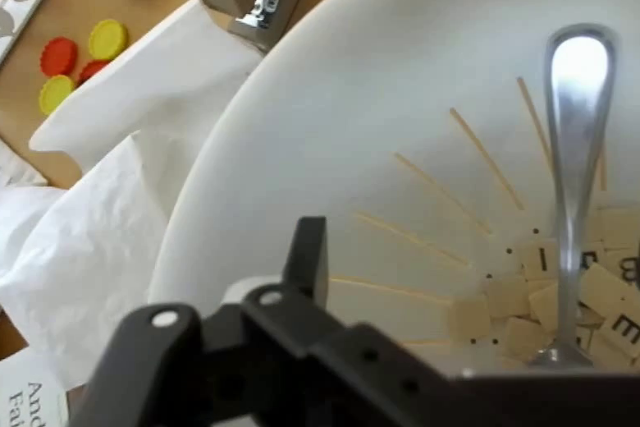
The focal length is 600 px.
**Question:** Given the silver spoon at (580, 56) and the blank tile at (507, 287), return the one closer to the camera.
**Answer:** The silver spoon.

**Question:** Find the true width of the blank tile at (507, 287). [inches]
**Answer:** 0.7 inches.

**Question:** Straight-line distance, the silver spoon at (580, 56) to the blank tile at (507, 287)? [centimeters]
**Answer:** 12.6 centimeters.

